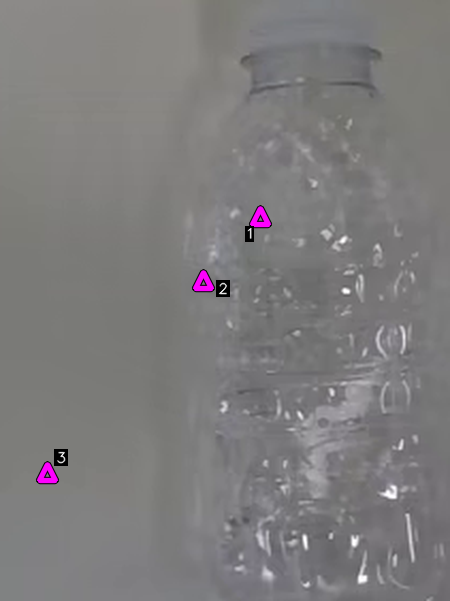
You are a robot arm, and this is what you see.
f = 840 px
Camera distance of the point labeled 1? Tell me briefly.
Around 8.6 inches.

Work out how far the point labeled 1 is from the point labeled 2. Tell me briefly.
roughly 0.9 inches

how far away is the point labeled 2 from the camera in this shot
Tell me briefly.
Roughly 8.9 inches from the viewpoint.

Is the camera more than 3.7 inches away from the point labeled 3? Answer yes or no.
yes

